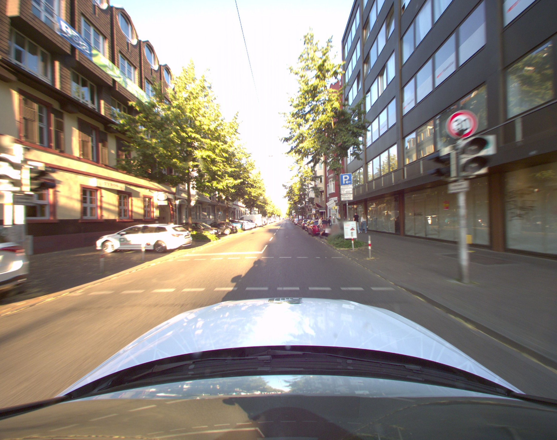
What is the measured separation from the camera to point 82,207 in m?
12.7

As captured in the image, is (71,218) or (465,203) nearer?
(465,203)

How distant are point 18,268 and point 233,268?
444 centimetres

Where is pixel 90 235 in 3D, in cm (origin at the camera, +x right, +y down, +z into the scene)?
(-1202, 104, 1305)

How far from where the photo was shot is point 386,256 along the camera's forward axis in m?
7.98

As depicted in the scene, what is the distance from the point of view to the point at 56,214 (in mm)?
11177

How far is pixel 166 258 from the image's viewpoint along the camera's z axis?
29.9 ft

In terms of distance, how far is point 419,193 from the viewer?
1173cm

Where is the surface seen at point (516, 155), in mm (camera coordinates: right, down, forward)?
(6217, -1649, 5543)

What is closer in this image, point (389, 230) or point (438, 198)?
point (438, 198)

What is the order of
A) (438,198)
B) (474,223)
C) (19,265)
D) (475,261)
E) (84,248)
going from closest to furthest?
(19,265), (475,261), (474,223), (438,198), (84,248)

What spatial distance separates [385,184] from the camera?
15619 mm

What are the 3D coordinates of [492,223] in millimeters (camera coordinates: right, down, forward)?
(7616, 166, 7543)

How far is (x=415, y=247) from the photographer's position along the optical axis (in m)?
9.14

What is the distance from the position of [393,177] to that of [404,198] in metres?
1.97

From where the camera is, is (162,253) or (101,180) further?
(101,180)

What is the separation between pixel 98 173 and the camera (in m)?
13.8

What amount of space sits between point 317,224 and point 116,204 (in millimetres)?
14981

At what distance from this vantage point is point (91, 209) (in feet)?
45.5

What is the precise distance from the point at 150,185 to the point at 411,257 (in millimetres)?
20786

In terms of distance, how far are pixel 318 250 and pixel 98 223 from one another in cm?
1429

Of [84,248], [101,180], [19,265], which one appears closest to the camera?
[19,265]

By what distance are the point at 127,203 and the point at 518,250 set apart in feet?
73.2
